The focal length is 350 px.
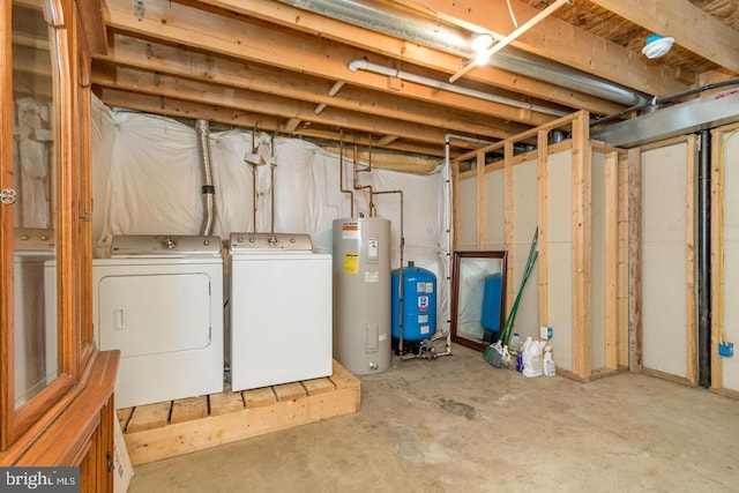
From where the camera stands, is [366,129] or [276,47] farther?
[366,129]

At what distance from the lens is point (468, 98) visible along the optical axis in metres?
2.99

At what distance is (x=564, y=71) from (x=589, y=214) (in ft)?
4.06

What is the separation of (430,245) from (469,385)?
6.16ft

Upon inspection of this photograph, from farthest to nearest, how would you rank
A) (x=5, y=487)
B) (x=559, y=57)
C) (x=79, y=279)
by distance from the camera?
(x=559, y=57)
(x=79, y=279)
(x=5, y=487)

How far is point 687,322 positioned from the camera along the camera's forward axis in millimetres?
2977

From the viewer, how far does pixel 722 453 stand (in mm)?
1970

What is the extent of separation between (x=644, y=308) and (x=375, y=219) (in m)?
2.66

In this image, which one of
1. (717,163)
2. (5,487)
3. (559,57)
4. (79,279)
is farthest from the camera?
(717,163)

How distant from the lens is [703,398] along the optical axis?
2.68m

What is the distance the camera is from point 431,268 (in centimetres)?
442

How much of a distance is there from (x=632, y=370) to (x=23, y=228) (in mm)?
4285

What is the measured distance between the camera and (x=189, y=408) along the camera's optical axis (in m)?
2.14

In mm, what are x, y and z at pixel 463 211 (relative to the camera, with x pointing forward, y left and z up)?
(4605, -1238, 456)

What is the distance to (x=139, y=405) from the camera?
6.97 ft

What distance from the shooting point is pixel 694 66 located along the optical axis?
2971 mm

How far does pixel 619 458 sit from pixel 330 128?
359 cm

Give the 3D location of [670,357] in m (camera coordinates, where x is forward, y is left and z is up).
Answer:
(3.09, -2.65, -0.98)

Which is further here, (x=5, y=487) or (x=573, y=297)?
(x=573, y=297)

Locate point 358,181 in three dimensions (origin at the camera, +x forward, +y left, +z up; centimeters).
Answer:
(405, 13, 75)

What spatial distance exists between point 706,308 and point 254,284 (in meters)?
3.60

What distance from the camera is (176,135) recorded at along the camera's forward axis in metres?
3.19
